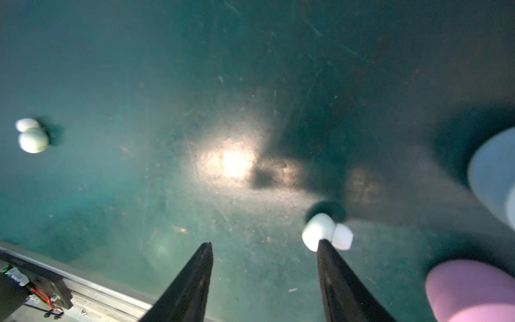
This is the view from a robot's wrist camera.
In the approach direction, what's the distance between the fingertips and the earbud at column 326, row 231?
About 8 millimetres
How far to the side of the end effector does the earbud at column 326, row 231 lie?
Right 33 millimetres
